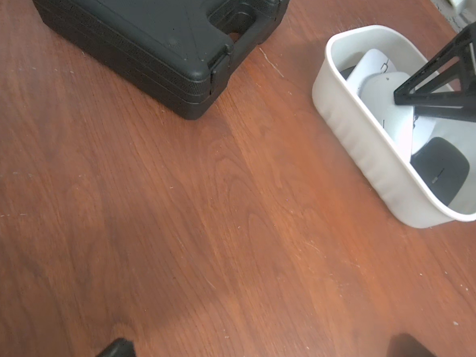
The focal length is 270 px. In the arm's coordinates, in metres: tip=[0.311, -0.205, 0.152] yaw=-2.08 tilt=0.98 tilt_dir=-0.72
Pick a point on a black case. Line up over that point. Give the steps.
Black case: pixel (119, 6)
Going straight down, the gripper lands at: (213, 342)
Offset right in the picture ~ -0.113 m
Offset up in the picture ~ 0.247 m
Picture right, in the arm's axes = (cos(yaw), sin(yaw)) = (cos(-2.08), sin(-2.08)) = (-0.487, -0.873)
Picture up, in the arm's axes = (-sin(yaw), cos(yaw)) = (0.873, -0.487)
Move = offset right * picture right + offset up * picture up = -0.113 * (-0.487, -0.873) + 0.247 * (0.873, -0.487) = (0.271, -0.022) m
Target = tip + move = (0.311, -0.205) + (0.271, -0.022) = (0.582, -0.227) m
Length of the move = sqrt(0.271**2 + (-0.022)**2) = 0.272 m
Lined up to begin with (within 0.02 m)? 0.272 >= 0.02, so no
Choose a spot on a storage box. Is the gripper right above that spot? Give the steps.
Storage box: pixel (356, 130)
Going straight down, the gripper lands at: (213, 342)
Offset right in the picture ~ 0.141 m
Offset up in the picture ~ 0.200 m
Picture right, in the arm's axes = (cos(yaw), sin(yaw)) = (cos(-2.08), sin(-2.08)) = (-0.487, -0.873)
Picture up, in the arm's axes = (-sin(yaw), cos(yaw)) = (0.873, -0.487)
Move = offset right * picture right + offset up * picture up = 0.141 * (-0.487, -0.873) + 0.200 * (0.873, -0.487) = (0.106, -0.220) m
Target = tip + move = (0.311, -0.205) + (0.106, -0.220) = (0.417, -0.425) m
Length of the move = sqrt(0.106**2 + (-0.220)**2) = 0.244 m
Lined up (within 0.02 m)? 0.244 >= 0.02, so no
